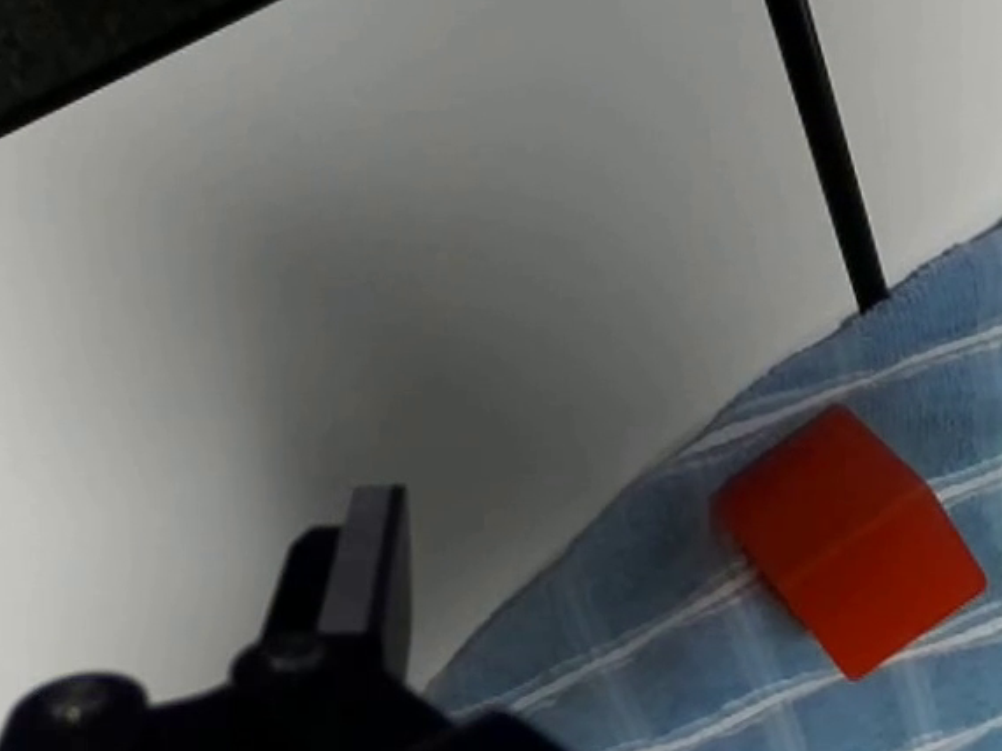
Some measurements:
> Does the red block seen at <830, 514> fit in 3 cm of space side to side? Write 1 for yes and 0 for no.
0
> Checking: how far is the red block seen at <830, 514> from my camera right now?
About 33.9 cm from the camera.
